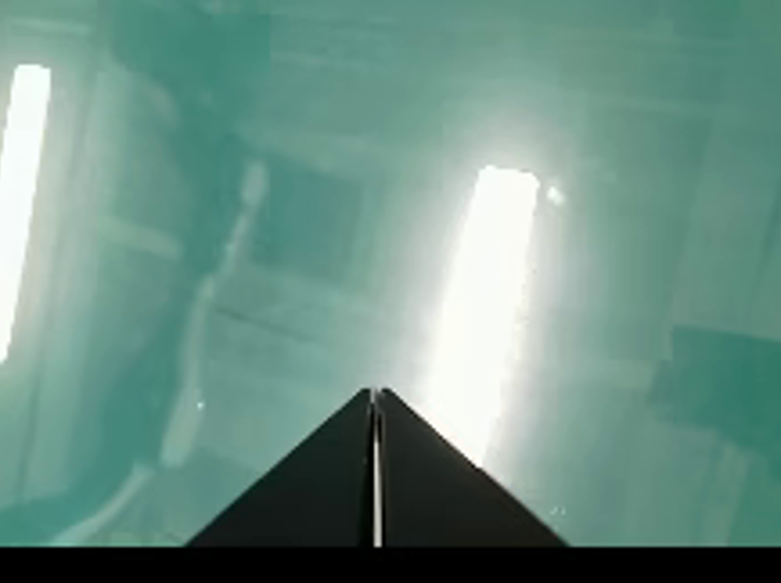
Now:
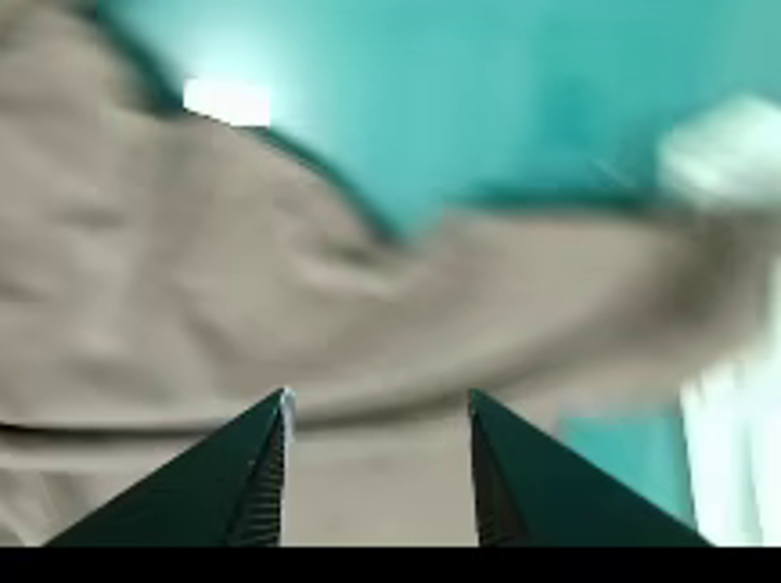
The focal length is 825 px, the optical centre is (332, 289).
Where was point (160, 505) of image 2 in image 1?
on the gripper
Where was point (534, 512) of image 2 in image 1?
on the gripper
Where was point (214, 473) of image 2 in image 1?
on the gripper
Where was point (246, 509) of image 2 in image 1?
on the gripper
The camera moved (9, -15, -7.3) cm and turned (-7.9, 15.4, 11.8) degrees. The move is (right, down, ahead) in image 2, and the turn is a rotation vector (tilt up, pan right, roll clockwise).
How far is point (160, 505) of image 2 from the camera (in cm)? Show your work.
In image 1: it moves with the camera, so can't triangulate
Depth: about 11.5 cm
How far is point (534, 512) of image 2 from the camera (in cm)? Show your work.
In image 1: it moves with the camera, so can't triangulate
Depth: about 11.7 cm
